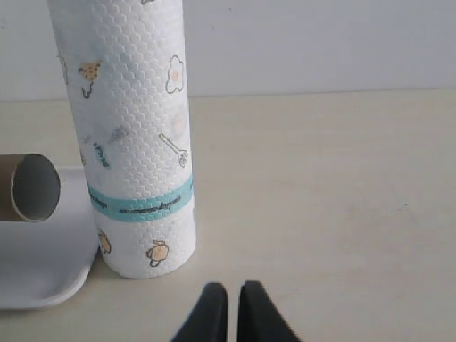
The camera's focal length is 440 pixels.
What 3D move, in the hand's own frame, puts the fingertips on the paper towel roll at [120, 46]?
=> left: 6.7 centimeters; up: 6.3 centimeters; forward: 17.7 centimeters
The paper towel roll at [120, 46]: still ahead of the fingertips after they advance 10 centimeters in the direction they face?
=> yes
